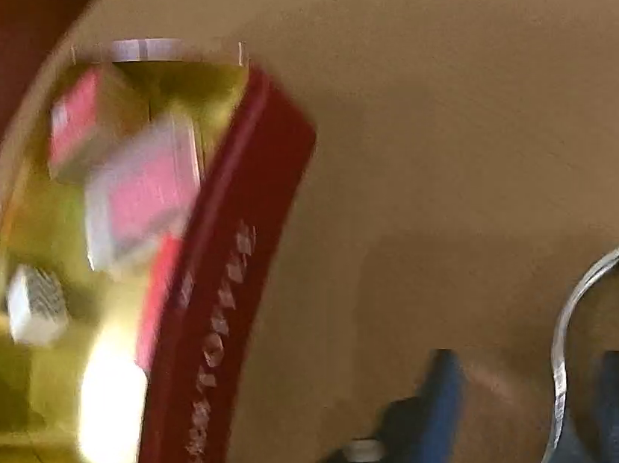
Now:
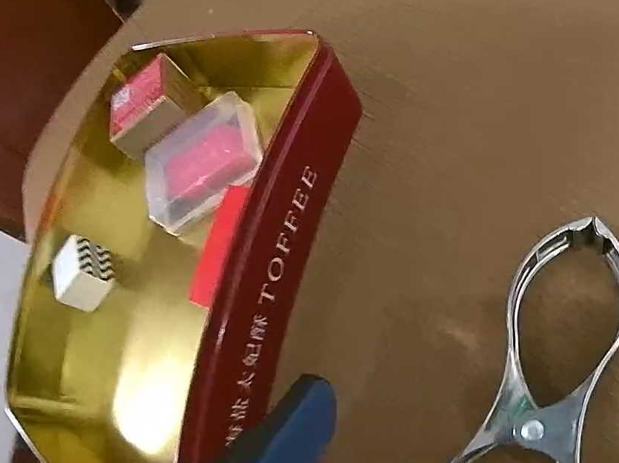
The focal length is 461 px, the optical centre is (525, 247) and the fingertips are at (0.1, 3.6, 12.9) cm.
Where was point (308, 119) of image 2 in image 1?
[241, 166]
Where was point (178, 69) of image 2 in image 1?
[120, 85]
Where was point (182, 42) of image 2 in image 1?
[120, 56]
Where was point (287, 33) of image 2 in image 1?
[221, 57]
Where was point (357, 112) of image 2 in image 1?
[308, 143]
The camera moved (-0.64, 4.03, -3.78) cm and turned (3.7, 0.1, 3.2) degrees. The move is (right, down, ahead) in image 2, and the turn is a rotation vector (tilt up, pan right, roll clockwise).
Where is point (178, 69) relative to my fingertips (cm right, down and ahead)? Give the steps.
Same point in image 1: (120, 85)
Lens distortion: too large to triangulate
Depth ≈ 19.3 cm
Right of the camera ≈ -19.9 cm
Down from the camera ≈ -10.2 cm
Offset = (right, down, depth) - fingertips = (-19.9, -10.2, 19.3) - (0.1, 3.6, 12.9) = (-20.0, -13.8, 6.4) cm
Between the fingers? no
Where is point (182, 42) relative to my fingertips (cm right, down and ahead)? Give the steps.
Same point in image 1: (120, 56)
Lens distortion: too large to triangulate
Depth ≈ 17.8 cm
Right of the camera ≈ -18.5 cm
Down from the camera ≈ -11.0 cm
Offset = (right, down, depth) - fingertips = (-18.5, -11.0, 17.8) - (0.1, 3.6, 12.9) = (-18.6, -14.6, 4.9) cm
Between the fingers? no
